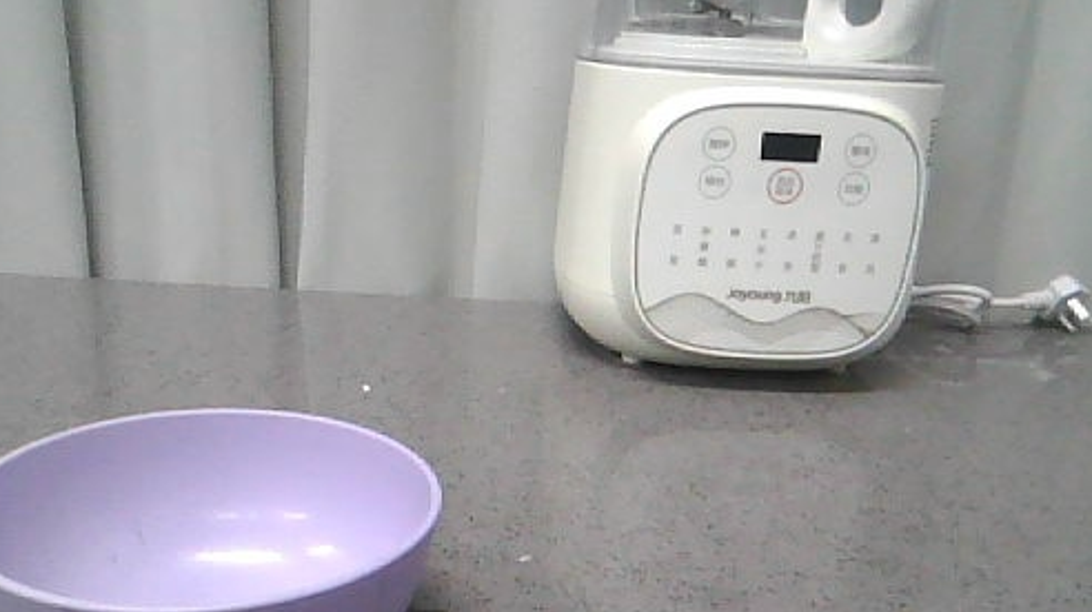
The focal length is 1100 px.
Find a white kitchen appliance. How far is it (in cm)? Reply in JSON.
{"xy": [755, 96], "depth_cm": 55.7}
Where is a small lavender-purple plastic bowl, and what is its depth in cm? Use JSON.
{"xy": [178, 568], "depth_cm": 36.3}
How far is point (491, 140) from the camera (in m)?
0.746
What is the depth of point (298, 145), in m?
0.755
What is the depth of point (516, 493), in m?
0.471
